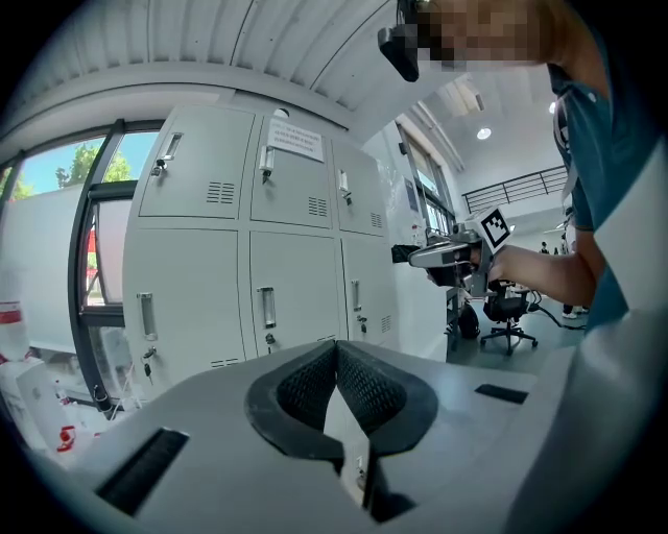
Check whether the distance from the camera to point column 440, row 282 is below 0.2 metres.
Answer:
no
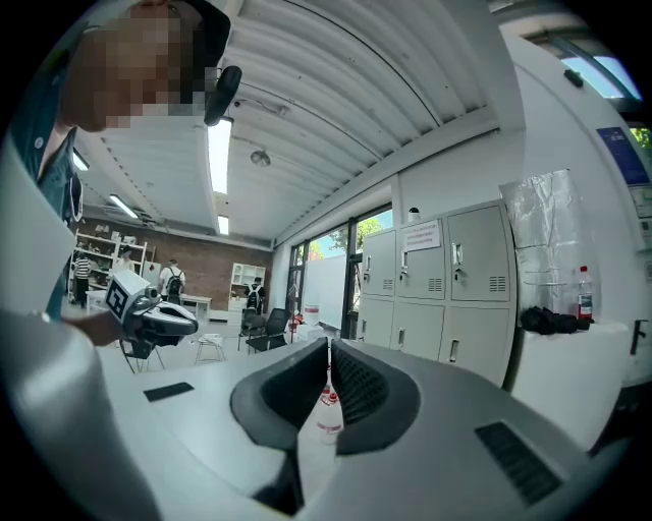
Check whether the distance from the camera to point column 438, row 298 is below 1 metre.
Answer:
yes
